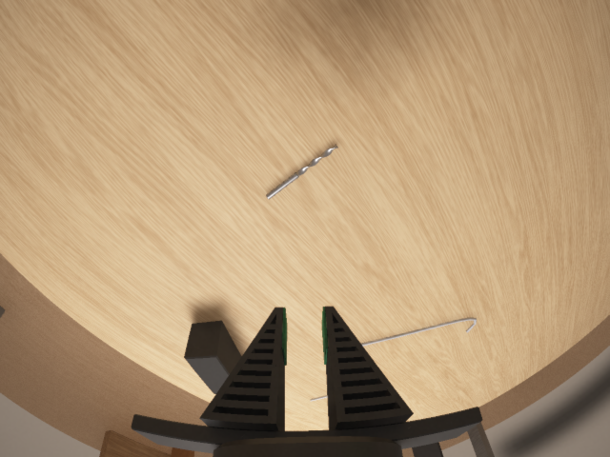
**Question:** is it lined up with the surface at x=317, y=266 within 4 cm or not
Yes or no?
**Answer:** no

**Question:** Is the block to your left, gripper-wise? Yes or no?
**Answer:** yes

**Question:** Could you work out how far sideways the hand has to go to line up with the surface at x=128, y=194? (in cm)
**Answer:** left 13.8

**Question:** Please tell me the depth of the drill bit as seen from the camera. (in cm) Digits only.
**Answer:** 20.9

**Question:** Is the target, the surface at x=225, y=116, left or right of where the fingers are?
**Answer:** left

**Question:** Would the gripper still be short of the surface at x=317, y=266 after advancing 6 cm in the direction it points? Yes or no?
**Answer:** yes

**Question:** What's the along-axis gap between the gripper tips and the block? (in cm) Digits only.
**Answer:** 5.5

